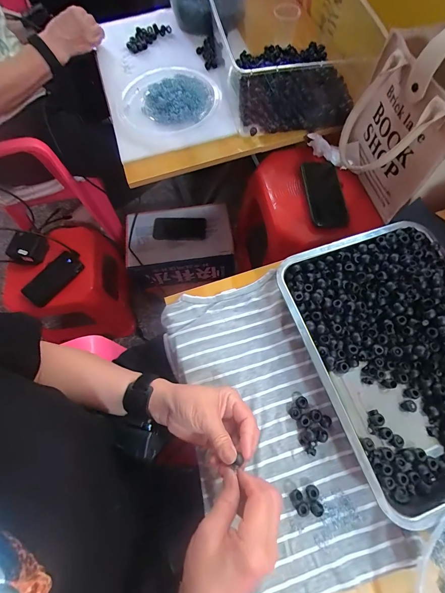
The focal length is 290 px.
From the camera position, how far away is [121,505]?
1.261ft

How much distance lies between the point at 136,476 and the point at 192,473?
0.078m

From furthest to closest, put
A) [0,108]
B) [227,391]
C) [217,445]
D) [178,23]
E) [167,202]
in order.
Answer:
[167,202] → [178,23] → [0,108] → [227,391] → [217,445]

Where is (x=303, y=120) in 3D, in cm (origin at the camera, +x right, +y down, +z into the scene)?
(17.2, -37.1, 60.5)

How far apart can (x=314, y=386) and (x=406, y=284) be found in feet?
0.625

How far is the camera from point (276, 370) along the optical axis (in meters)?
0.407

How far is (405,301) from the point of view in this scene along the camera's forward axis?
39.1 cm

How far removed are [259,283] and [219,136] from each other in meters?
0.390

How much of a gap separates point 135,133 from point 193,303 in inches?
18.70

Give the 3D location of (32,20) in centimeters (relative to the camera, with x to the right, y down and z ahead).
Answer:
(-42.5, -61.9, 64.3)

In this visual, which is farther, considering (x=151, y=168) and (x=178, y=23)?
(x=178, y=23)

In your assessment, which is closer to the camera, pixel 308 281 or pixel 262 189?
pixel 308 281

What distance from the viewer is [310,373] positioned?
404 mm

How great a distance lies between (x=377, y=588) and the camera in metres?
0.331

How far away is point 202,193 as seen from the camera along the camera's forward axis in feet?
3.731

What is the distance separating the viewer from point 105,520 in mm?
373

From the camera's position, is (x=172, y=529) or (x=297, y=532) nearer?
(x=297, y=532)

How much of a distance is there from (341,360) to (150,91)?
2.294 feet

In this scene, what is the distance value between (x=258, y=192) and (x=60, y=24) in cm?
53.6

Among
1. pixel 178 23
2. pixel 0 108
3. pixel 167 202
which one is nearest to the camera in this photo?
pixel 0 108

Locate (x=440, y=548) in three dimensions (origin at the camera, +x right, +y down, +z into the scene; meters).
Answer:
(0.247, 0.285, 0.325)

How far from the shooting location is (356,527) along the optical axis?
339 millimetres

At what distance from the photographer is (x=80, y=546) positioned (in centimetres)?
35.3
